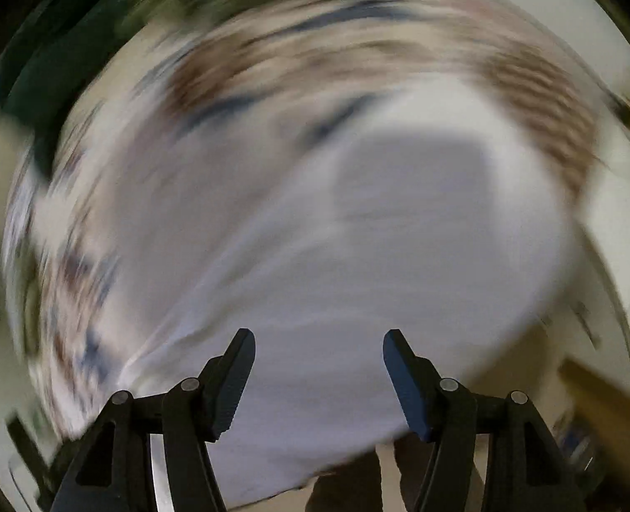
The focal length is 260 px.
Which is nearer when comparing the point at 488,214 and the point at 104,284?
the point at 488,214

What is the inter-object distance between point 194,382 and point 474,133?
261 mm

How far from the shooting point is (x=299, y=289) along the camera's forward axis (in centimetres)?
22.1

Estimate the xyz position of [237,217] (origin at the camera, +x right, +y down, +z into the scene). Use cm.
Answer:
(-7.5, -3.7, 24.0)

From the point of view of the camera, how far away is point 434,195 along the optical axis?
0.186 metres

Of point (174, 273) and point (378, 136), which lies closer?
point (378, 136)

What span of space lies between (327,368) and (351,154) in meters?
0.189

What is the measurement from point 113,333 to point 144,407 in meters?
0.359

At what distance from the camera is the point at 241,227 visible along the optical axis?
239mm

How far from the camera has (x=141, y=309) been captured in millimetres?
277

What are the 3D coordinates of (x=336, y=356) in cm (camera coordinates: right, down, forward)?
(1.9, 8.7, 21.4)

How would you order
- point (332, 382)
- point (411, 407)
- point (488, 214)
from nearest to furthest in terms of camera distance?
point (411, 407), point (488, 214), point (332, 382)

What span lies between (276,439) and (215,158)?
0.311 metres

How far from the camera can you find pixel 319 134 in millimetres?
218

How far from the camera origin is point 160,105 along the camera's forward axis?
277mm

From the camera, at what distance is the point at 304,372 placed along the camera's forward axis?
0.222 metres

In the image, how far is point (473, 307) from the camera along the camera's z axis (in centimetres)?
18.0

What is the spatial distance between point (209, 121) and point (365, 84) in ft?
0.565

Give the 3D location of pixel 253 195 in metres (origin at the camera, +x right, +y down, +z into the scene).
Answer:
(-0.059, -0.058, 0.236)

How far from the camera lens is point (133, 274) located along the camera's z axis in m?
0.281

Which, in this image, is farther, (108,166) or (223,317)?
(108,166)

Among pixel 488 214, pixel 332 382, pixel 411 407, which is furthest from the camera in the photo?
pixel 332 382

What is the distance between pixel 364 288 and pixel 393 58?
0.235 meters
